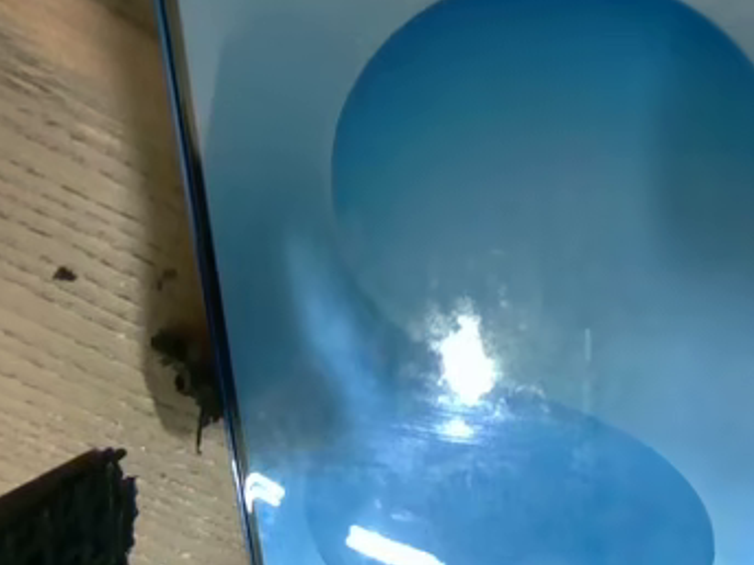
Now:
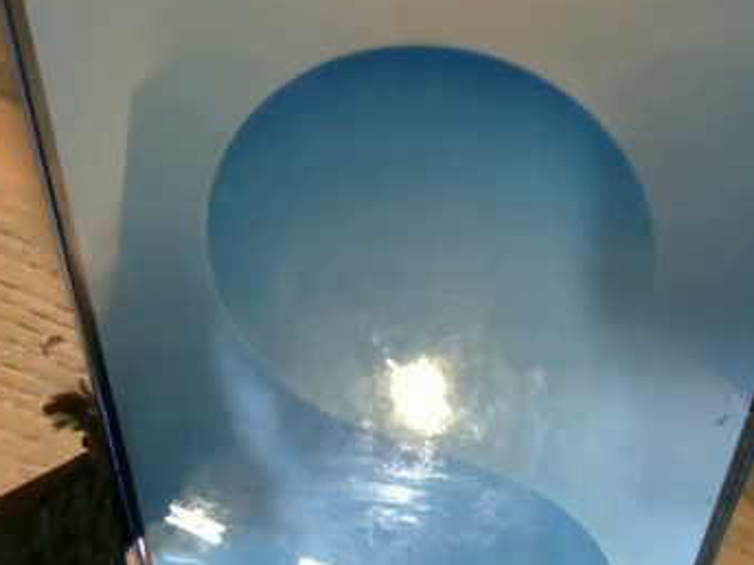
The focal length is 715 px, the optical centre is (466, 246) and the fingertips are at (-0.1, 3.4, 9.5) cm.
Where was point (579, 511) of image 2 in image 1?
[679, 463]
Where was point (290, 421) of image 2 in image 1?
[390, 359]
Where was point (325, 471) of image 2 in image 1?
[429, 411]
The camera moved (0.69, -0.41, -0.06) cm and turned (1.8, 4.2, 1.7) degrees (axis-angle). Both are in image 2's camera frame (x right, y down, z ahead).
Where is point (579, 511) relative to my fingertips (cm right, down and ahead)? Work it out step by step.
In image 1: (679, 463)
Lens distortion: small
Without the rotation = (679, 463) rotated by (-1.8, -4.2, -1.7) degrees = (631, 478)
Parallax in x = 631 - 579 = 52 px
Pixels from centre = 631 - 466 = 165 px
Depth = (focal length * move right - pixels from centre * move ahead) / parallax = (715 * 0.69 - 165 * (-0.06)) / 52 = (493.35 - (-9.9)) / 52 = 503.25 / 52 = 9.7 cm
Right of the camera = (x - centre x) * depth / focal length = (579 - 466) * 9.7 / 715 = 1.5 cm
Down from the camera = (y - centre y) * depth / focal length = (511 - 246) * 9.7 / 715 = 3.6 cm
From the fingertips = (right, down, depth) - fingertips = (1.5, 3.6, 9.7) - (-0.1, 3.4, 9.5) = (1.6, 0.2, 0.2) cm
Would the fingertips close on that exact spot? yes
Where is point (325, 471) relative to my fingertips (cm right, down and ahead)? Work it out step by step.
In image 1: (429, 411)
Lens distortion: small
Without the rotation = (429, 411) rotated by (-1.8, -4.2, -1.7) degrees = (381, 438)
Parallax in x = 381 - 325 = 56 px
Pixels from centre = 381 - 466 = -85 px
Depth = (focal length * move right - pixels from centre * move ahead) / parallax = (715 * 0.69 - (-85) * (-0.06)) / 56 = (493.35 - 5.1) / 56 = 488.25 / 56 = 8.7 cm
Right of the camera = (x - centre x) * depth / focal length = (325 - 466) * 8.7 / 715 = -1.7 cm
Down from the camera = (y - centre y) * depth / focal length = (471 - 246) * 8.7 / 715 = 2.7 cm
From the fingertips = (right, down, depth) - fingertips = (-1.7, 2.7, 8.7) - (-0.1, 3.4, 9.5) = (-1.6, -0.7, -0.8) cm
Would the fingertips close on that exact spot? yes
